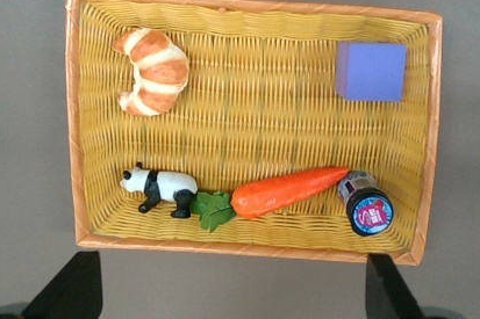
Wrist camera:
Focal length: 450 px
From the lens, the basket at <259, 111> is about 54.2 cm away.
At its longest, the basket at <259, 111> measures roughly 39.5 cm.
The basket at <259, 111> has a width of 27.5 cm.
